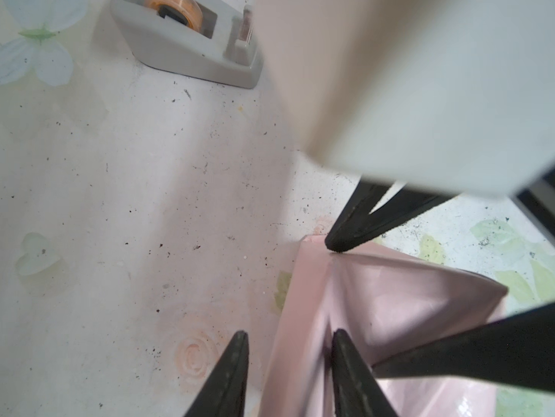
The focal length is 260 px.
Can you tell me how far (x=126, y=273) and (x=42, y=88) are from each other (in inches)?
6.87

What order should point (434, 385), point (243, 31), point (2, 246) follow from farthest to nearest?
point (2, 246), point (243, 31), point (434, 385)

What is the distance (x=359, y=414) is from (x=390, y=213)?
0.084 metres

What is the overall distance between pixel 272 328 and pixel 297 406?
5.80 inches

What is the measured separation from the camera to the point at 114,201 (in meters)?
0.235

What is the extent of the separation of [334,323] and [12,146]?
0.994ft

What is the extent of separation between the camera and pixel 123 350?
0.225 metres

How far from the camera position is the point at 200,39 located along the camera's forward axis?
212 mm

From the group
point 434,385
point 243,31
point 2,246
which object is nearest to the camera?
point 434,385

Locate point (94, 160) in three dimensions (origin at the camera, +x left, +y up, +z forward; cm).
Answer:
(16.2, 4.0, 23.8)

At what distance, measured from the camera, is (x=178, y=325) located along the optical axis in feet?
0.748

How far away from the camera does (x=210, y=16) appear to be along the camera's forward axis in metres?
0.215

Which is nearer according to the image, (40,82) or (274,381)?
(274,381)

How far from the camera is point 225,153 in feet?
0.793

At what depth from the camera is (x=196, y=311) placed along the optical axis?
229mm

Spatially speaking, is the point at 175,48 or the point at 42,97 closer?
the point at 175,48

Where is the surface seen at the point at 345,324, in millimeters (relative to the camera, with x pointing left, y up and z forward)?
(-27, -42, 100)

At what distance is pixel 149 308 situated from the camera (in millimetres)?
229

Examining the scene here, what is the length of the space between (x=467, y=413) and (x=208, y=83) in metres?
0.278

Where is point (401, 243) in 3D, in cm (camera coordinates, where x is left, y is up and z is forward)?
(-11.9, -3.1, 23.9)

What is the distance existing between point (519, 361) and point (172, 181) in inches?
9.54

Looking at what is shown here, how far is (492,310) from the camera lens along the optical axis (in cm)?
10.0

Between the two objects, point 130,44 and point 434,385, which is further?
point 130,44
